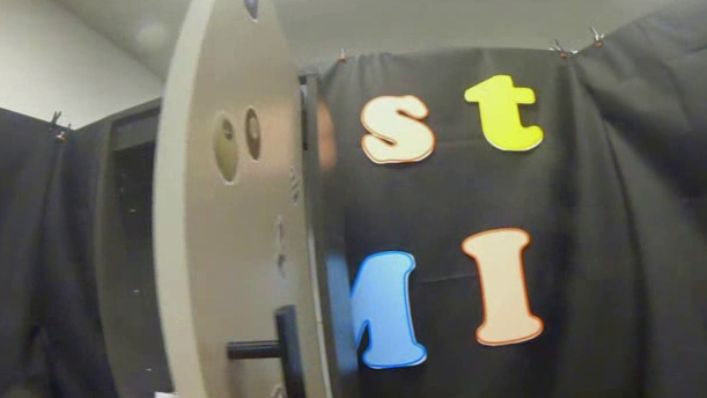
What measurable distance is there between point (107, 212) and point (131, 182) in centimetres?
10.4

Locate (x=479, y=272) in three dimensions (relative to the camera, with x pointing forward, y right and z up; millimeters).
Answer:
(879, 310, -200)

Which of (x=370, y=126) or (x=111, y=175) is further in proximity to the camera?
(x=370, y=126)

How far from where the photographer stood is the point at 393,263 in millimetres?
925

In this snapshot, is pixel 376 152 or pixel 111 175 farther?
pixel 376 152

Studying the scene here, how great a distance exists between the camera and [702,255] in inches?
24.14

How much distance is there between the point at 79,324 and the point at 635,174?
1.695 meters

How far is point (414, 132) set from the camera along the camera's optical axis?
41.24 inches

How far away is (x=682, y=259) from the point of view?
64.1 cm

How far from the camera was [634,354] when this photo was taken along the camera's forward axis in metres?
0.703

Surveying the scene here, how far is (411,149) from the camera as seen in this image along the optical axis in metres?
1.029

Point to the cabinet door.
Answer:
[232, 236]

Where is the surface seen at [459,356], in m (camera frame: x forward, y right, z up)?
(0.817, 0.258, -0.433)

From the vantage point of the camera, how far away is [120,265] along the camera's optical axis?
1.892ft

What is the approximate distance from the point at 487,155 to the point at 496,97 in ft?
0.767

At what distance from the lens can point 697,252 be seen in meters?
0.624

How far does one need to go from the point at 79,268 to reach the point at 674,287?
1.697 metres

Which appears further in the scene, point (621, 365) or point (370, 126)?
point (370, 126)
